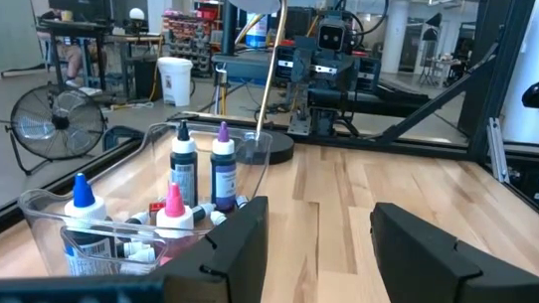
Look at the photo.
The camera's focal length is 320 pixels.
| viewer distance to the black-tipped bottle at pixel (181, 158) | 338 millimetres. |
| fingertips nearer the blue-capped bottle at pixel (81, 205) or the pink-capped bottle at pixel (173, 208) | The pink-capped bottle. |
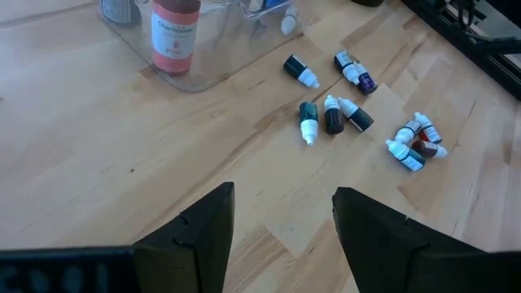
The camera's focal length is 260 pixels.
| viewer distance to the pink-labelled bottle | 215 millimetres. |
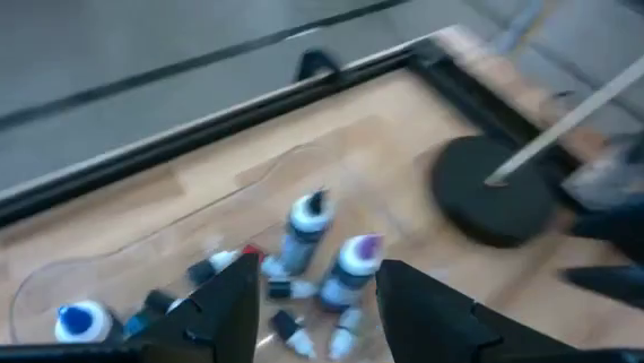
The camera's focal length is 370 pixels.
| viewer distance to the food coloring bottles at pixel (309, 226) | 279 millimetres. |
